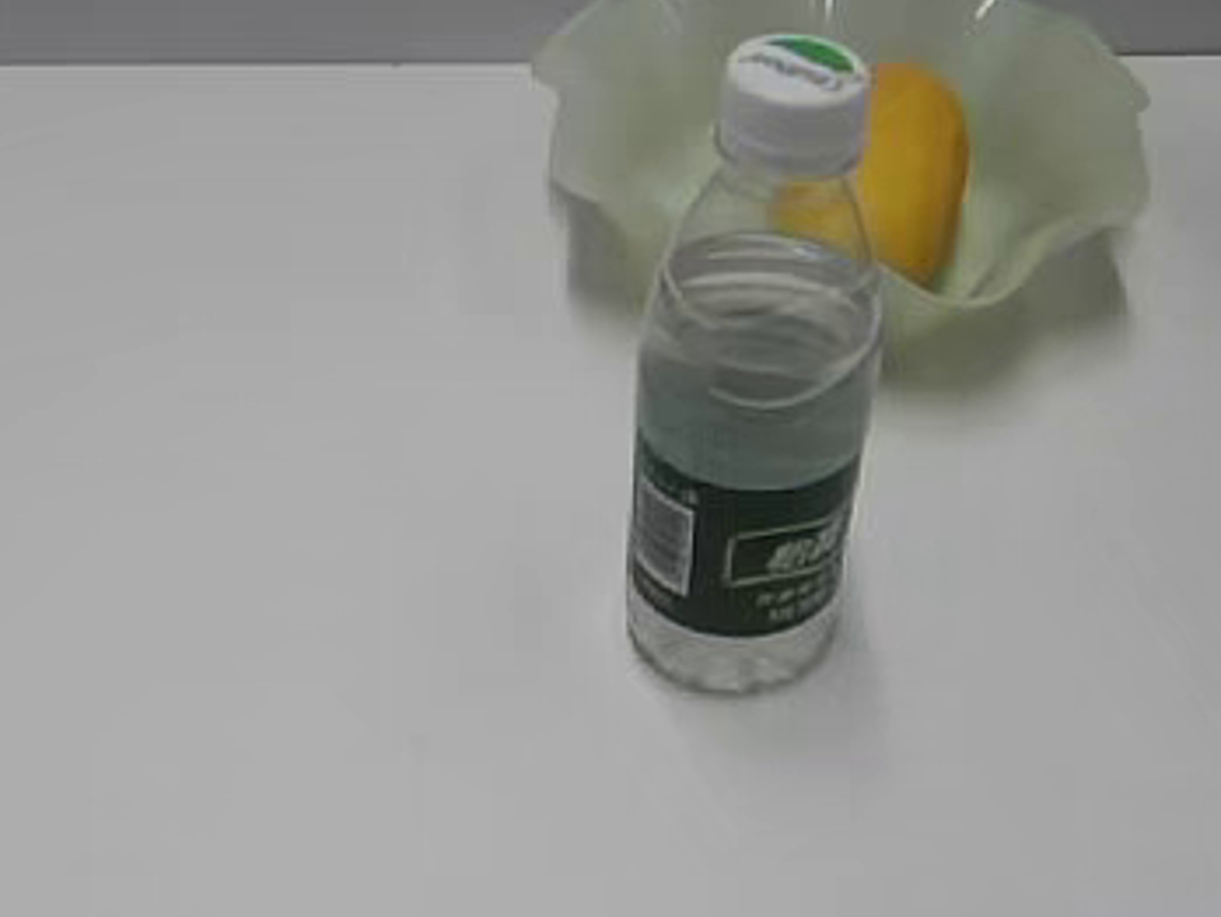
Operator: would the bottle be more than 8 centimetres across
Robot: No.
